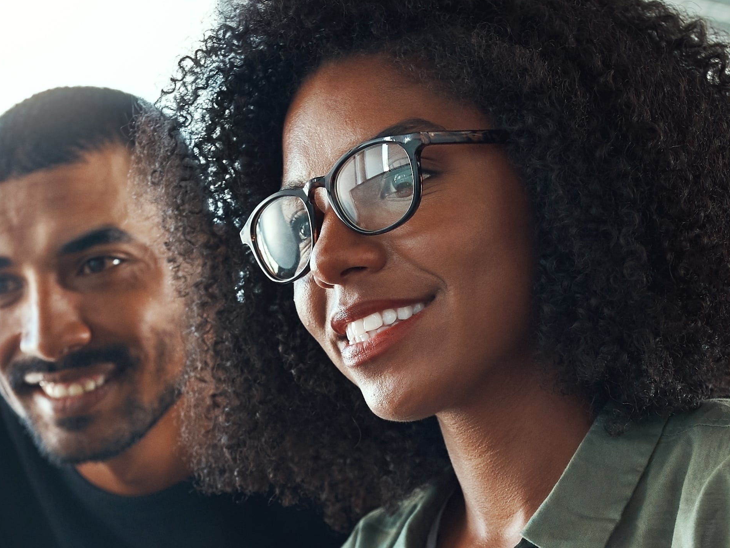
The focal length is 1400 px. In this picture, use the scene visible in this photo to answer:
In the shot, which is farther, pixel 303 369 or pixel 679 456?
pixel 303 369

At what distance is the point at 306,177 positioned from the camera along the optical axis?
3.83 feet

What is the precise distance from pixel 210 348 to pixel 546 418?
1.38 feet

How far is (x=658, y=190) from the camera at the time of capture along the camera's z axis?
1.16 meters

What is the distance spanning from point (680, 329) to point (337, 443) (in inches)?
15.2

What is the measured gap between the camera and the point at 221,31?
4.48ft

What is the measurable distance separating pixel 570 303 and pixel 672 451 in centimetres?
15

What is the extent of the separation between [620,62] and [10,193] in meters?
0.75

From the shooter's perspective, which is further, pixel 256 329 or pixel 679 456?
pixel 256 329

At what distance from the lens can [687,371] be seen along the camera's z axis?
1124 mm

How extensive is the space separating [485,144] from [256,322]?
0.37 m

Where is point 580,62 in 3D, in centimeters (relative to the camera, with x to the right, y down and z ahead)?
(18, -17, 119)

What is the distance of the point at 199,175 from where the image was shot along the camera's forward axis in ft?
4.72

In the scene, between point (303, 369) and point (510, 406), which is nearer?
point (510, 406)

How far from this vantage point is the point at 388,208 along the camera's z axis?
1.10 meters

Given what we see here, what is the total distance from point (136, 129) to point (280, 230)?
504mm

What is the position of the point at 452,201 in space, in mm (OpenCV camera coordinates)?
(67, -56, 1110)

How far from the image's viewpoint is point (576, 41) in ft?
3.91

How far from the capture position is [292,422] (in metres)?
1.39

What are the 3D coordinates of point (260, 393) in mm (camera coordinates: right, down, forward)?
(-106, 120, 1394)

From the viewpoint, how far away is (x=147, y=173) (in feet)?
5.11
